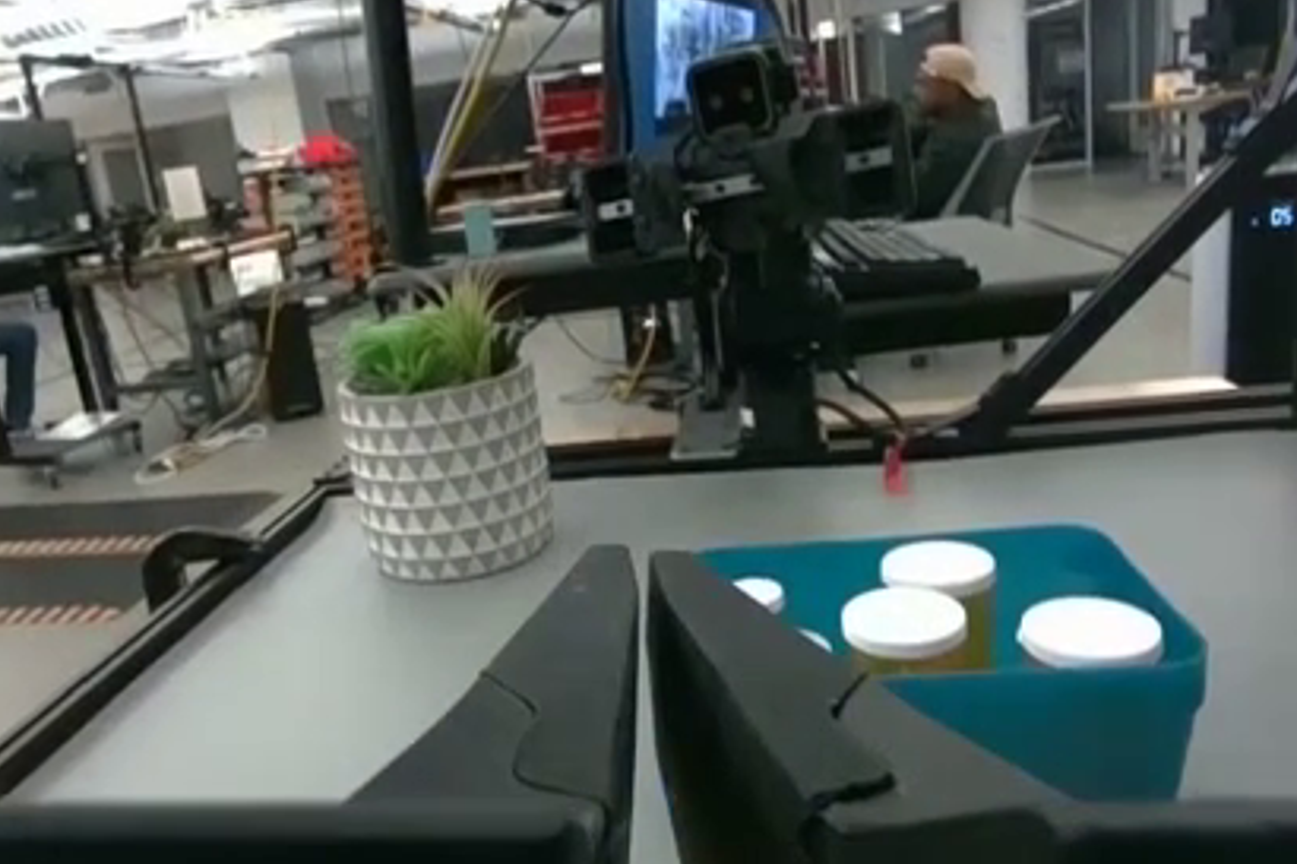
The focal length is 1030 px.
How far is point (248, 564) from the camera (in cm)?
59.8
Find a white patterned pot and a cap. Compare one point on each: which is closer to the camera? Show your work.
White patterned pot: pixel (447, 450), depth ≈ 55.2 cm
Cap: pixel (937, 571), depth ≈ 36.1 cm
Depths: 36.1 < 55.2
Closer: cap
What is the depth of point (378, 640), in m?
0.488
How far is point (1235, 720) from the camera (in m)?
0.335
